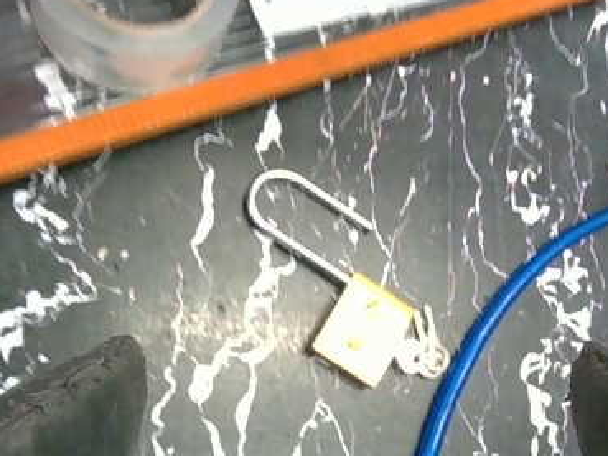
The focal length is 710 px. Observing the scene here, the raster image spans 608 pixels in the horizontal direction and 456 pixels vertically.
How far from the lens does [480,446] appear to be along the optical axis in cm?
43.9

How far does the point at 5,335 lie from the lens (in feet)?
1.277

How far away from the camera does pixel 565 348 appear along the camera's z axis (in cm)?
47.4

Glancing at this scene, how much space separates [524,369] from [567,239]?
9.9 cm

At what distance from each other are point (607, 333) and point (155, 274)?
0.311 m

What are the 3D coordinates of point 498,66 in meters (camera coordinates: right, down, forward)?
(0.144, -0.119, 0.521)

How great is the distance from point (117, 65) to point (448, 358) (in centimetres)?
26.3

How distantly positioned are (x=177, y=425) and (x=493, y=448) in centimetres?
19.8

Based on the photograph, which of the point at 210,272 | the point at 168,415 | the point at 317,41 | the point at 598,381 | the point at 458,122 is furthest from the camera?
the point at 458,122

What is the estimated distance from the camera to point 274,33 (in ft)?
1.501

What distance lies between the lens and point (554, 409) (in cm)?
45.9

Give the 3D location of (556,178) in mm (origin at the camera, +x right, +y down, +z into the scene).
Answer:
(185, -36, 509)

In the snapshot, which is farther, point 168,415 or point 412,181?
point 412,181

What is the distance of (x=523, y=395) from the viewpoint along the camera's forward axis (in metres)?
0.456

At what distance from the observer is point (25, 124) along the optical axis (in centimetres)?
41.8

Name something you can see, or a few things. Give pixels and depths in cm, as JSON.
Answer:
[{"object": "padlock", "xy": [363, 331], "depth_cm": 42.7}]

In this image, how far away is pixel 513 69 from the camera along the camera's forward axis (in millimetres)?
524

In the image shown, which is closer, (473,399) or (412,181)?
(473,399)
